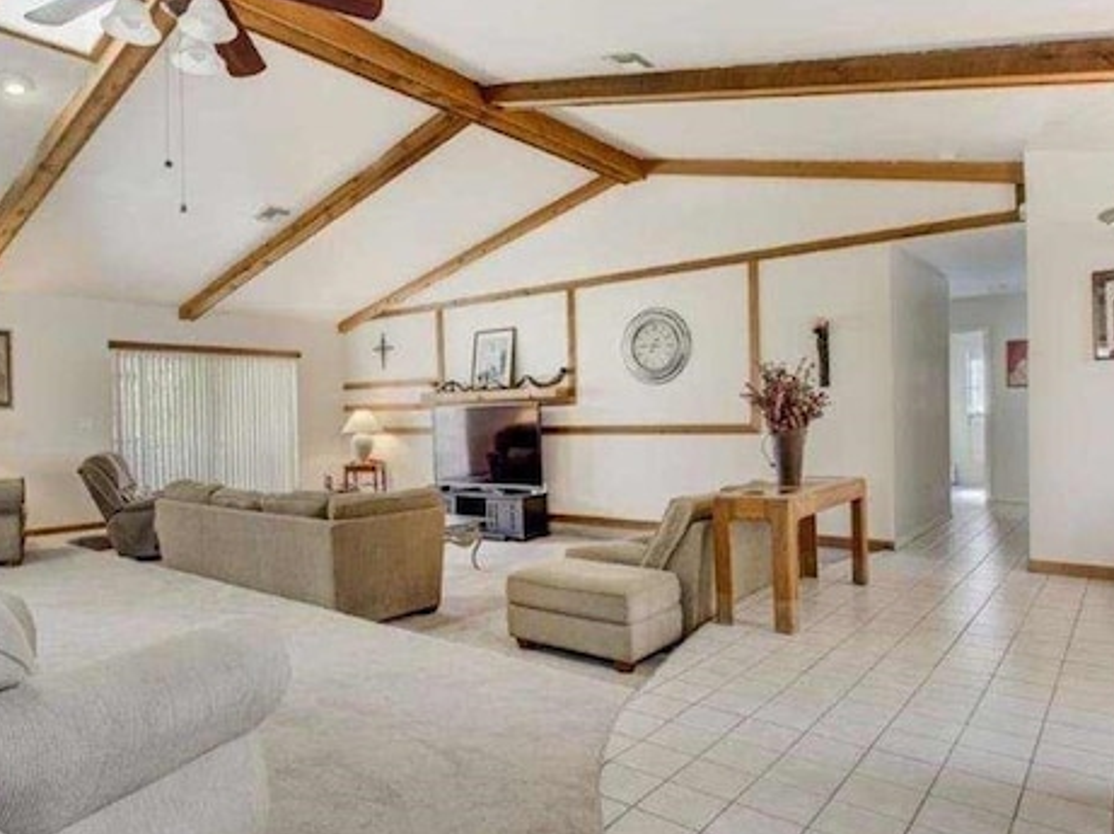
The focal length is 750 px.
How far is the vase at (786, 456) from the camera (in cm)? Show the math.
Endpoints: (788, 428), (788, 491)
Actual span: about 34.8 cm
Apparent span = 491 - 428 = 63 px
Distance = focal length * actual span / apparent span = 750 * 34.8 / 63 = 414.3 cm
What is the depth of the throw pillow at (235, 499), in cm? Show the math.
Endpoints: (208, 495), (262, 503)
Actual span: about 36.9 cm
Apparent span = sqrt((262 - 208)^2 + (503 - 495)^2) = 55 px
Distance = focal length * actual span / apparent span = 750 * 36.9 / 55 = 503.2 cm
